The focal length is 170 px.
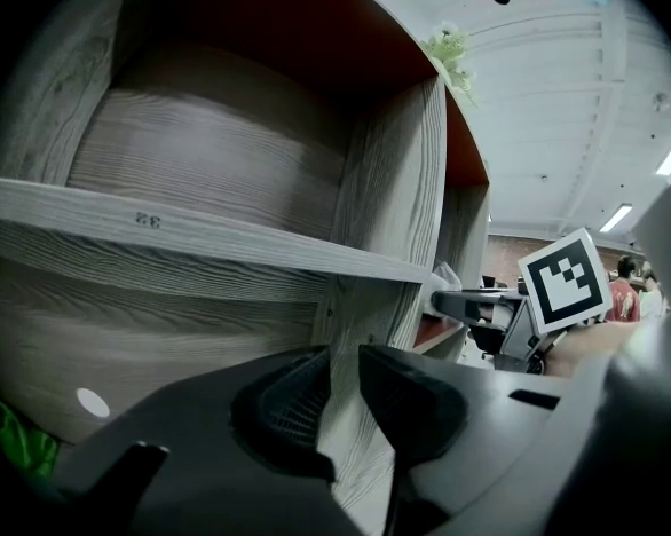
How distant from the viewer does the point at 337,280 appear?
19.1 cm

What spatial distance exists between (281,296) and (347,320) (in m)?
0.074

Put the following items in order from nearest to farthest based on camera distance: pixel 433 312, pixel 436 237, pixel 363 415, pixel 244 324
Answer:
pixel 436 237
pixel 363 415
pixel 244 324
pixel 433 312

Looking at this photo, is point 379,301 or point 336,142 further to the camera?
point 336,142

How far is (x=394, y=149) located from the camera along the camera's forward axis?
0.143m

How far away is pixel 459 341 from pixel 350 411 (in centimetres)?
25.9

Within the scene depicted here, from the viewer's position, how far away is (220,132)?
0.124 m

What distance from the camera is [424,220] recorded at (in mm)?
115

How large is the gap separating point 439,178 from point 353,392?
20.6 centimetres

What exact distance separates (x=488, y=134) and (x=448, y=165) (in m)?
2.524

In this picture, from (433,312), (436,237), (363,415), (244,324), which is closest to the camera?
(436,237)

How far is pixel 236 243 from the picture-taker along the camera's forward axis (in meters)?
0.044

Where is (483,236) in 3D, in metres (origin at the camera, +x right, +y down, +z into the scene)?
(0.280, -0.059, 0.260)

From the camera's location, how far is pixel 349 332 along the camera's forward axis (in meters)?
0.166

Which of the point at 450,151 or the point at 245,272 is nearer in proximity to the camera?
the point at 245,272

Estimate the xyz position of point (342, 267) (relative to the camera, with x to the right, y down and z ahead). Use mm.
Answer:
(3, 0, 68)

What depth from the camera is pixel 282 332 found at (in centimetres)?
20.1

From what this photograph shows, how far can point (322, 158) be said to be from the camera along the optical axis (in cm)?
19.0

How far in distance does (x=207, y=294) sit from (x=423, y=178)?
20.8cm

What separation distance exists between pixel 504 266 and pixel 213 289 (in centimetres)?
589.8

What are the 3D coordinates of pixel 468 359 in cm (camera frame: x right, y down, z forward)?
(200.2, 140.9, 203.3)

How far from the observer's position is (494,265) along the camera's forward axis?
3.806 m

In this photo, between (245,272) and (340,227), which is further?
(340,227)
